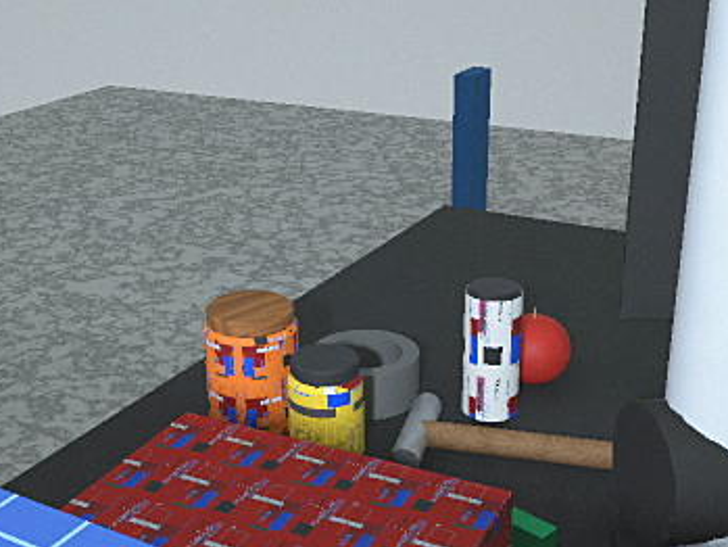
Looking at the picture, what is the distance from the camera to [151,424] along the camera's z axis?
1.049m

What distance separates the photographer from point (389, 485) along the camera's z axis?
0.851 meters

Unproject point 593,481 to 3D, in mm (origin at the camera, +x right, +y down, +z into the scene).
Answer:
(199, 181, 951)

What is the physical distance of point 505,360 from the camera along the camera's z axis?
1.019 metres

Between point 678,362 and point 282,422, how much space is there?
0.377m

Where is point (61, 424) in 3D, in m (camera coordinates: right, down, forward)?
(-0.784, 0.392, 2.763)

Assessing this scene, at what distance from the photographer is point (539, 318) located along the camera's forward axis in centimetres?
110.8

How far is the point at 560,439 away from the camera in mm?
969

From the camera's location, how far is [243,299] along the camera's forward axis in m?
0.993

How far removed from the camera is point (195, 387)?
112.3 cm

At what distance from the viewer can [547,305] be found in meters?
1.316

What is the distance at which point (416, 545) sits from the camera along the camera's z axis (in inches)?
30.57

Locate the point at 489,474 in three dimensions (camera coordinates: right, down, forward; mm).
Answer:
(110, 178, 961)
